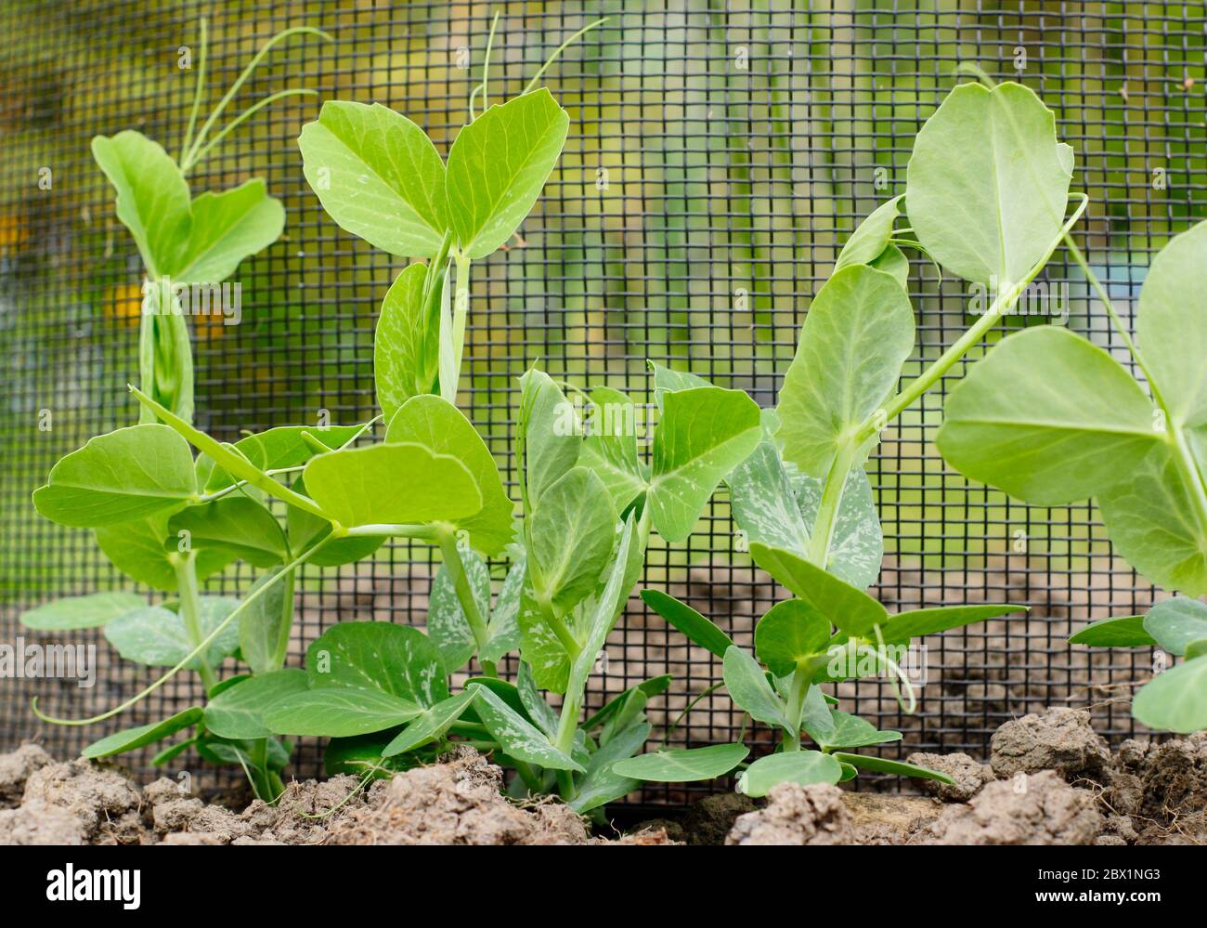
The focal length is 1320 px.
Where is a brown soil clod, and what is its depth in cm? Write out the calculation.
Pixel: (1020, 814)
Endpoints: (909, 843), (1097, 806)
Span in the image = √((1097 - 909)² + (843 - 806)²) = 192 px
Real span ≈ 3.8 cm
Distance = focal length · real span / span in the image = 1320 · 3.8 / 192 = 26.1 cm
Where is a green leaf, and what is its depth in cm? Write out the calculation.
Pixel: (1046, 418)
Endpoints: (945, 418), (1153, 421)
Span in the image = √((1153 - 945)² + (421 - 418)²) = 208 px
Real span ≈ 3.8 cm
Distance = focal length · real span / span in the image = 1320 · 3.8 / 208 = 24.1 cm
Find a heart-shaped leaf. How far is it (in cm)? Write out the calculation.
Pixel: (844, 364)
Endpoints: (800, 468), (882, 272)
Span in the image = √((882 - 800)² + (468 - 272)²) = 212 px
Real span ≈ 4.4 cm
Distance = focal length · real span / span in the image = 1320 · 4.4 / 212 = 27.4 cm
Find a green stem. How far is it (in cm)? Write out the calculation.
Pixel: (912, 393)
Endpoints: (810, 556), (1085, 197)
Span in the image = √((1085 - 810)² + (556 - 197)²) = 452 px
Real span ≈ 9.4 cm
Distance = focal length · real span / span in the image = 1320 · 9.4 / 452 = 27.5 cm
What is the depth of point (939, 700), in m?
0.405
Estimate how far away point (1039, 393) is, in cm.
24.1
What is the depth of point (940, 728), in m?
0.389
